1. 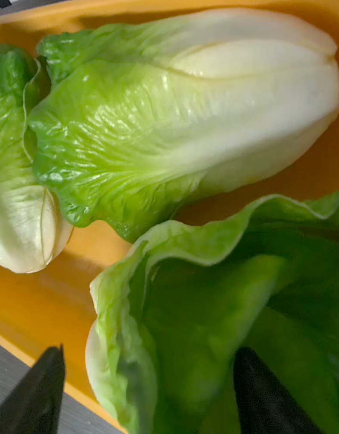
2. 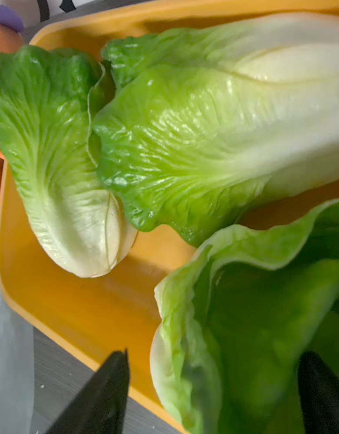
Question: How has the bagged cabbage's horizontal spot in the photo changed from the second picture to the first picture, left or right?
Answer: Left

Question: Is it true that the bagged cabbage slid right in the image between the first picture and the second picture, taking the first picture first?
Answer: Yes

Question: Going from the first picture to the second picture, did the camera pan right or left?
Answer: Left

